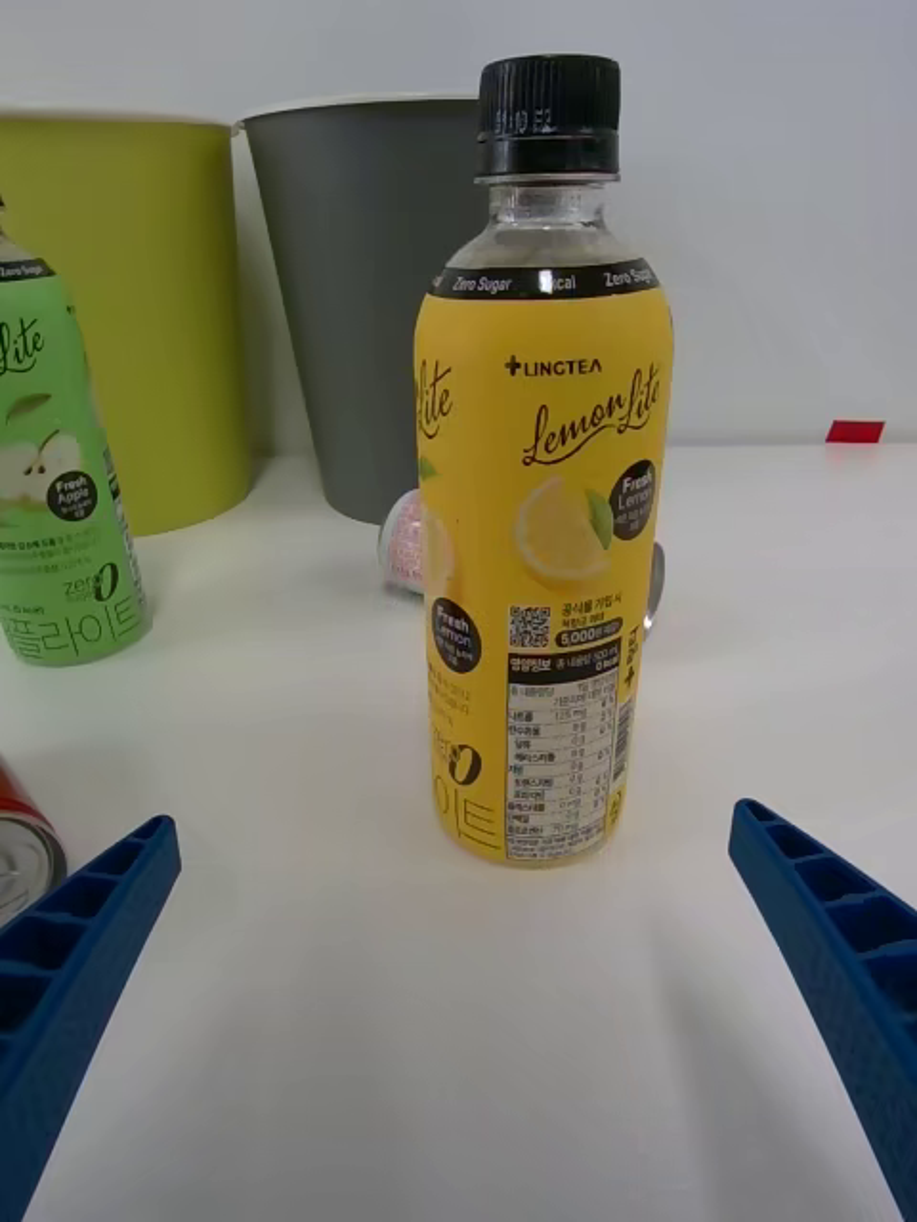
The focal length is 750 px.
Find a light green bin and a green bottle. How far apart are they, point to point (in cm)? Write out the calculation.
Light green bin: pixel (134, 308), depth ≈ 41.5 cm
Green bottle: pixel (58, 516), depth ≈ 31.3 cm
Difference across the image ≈ 13.0 cm
Depth difference = 41.5 - 31.3 = 10.2 cm
Total distance = √(difference across the image² + depth difference²) = √(13.0² + 10.2²) = 16.5 cm
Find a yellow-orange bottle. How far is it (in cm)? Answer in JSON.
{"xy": [545, 552], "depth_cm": 17.7}
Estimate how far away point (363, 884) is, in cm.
23.0
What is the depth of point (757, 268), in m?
0.55
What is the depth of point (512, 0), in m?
0.47
